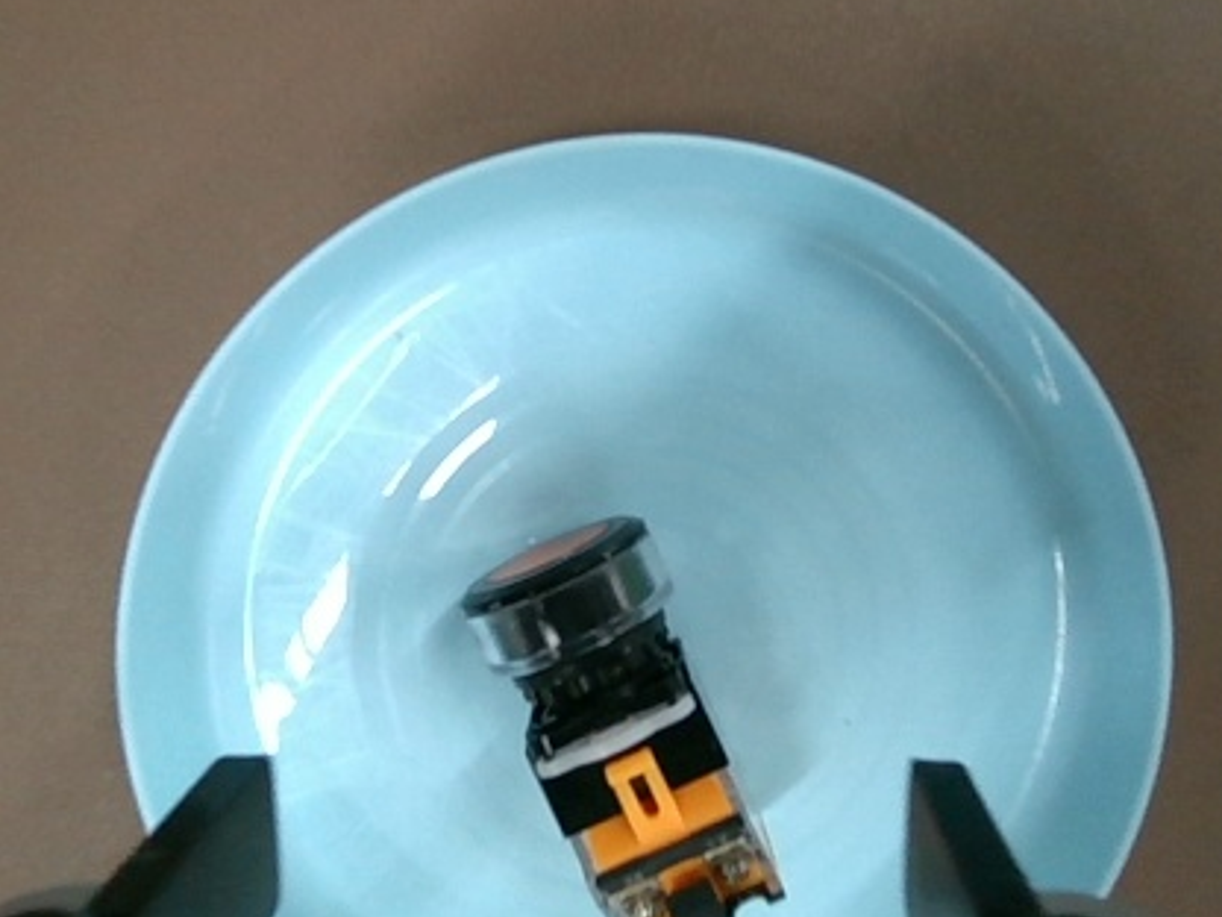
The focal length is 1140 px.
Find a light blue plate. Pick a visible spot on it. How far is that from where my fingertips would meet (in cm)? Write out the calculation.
Where the fingertips would meet: pixel (593, 831), depth ≈ 16.4 cm
Light blue plate: pixel (718, 342), depth ≈ 20.7 cm
Ahead = object depth − fingertip depth = 20.7 − 16.4 = 4.3 cm
Right of the fingertips ≈ 2.0 cm
Down from the fingertips ≈ -7.3 cm
Total distance = √(ahead² + right² + down²) = √(4.3² + 2.0² + (-7.3)²) = 8.7 cm
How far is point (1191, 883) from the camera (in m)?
0.225
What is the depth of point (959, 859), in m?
0.126
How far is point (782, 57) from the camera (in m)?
0.211
